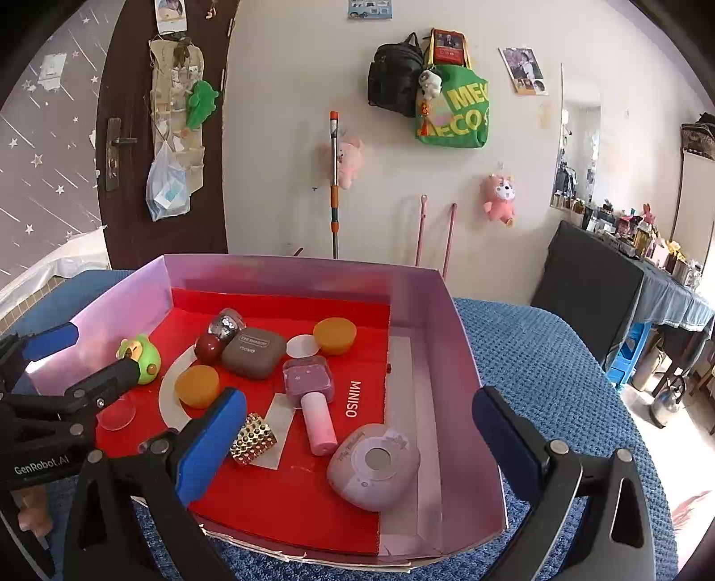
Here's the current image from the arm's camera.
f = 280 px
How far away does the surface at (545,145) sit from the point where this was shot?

It's roughly 36.6 in from the lens.

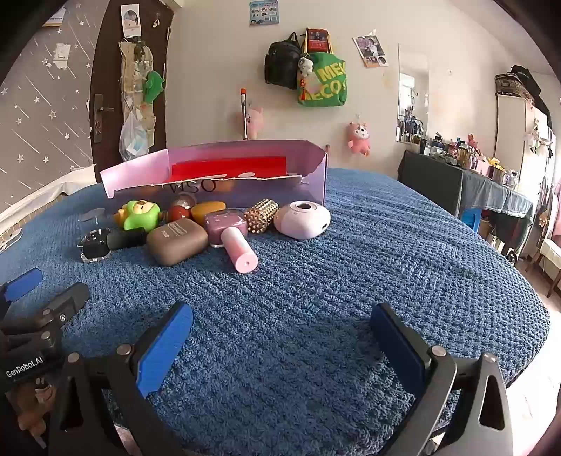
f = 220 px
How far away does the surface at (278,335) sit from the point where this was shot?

It's roughly 4.0 in from the lens.

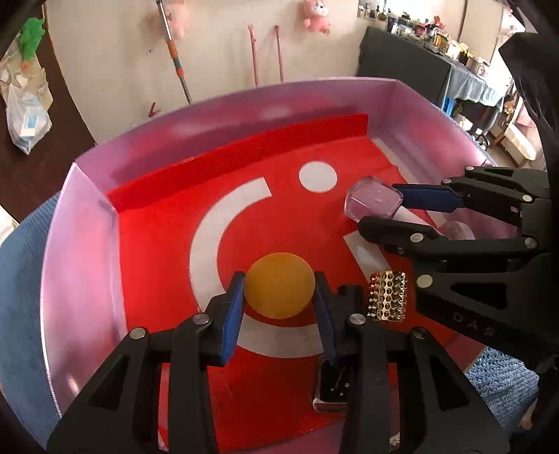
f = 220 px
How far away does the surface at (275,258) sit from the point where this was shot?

It's roughly 4.5 in from the lens.

